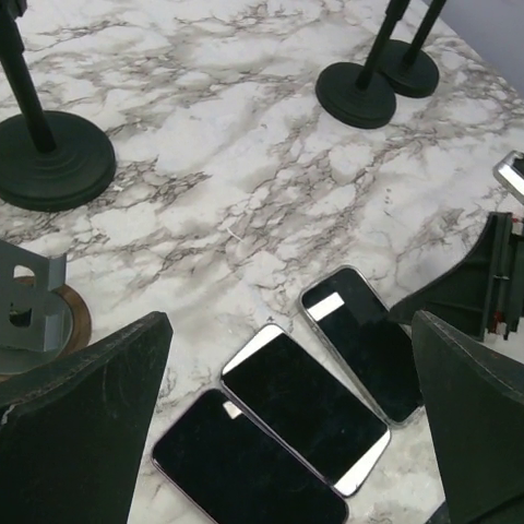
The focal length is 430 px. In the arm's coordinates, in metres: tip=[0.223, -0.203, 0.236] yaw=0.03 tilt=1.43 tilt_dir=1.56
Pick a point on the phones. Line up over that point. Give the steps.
Phones: at (305, 409)
Spot straight below the gripper: (224, 435)
Offset right in the picture ≈ 0.064 m
Offset up in the picture ≈ 0.023 m
Picture right, in the arm's axes = (cos(yaw), sin(yaw)) = (cos(0.03), sin(0.03)) = (1.000, 0.030)
Picture up, in the arm's axes = (-sin(yaw), cos(yaw)) = (-0.030, 1.000)
Move = offset right * picture right + offset up * picture up = 0.064 * (1.000, 0.030) + 0.023 * (-0.030, 1.000) = (0.063, 0.025) m
New position = tip + move = (0.223, -0.203) + (0.063, 0.025) = (0.286, -0.178) m
Distance to move = sqrt(0.063^2 + 0.025^2) = 0.068 m
Lined up before the move (within 0.02 m)? 0.068 >= 0.02, so no
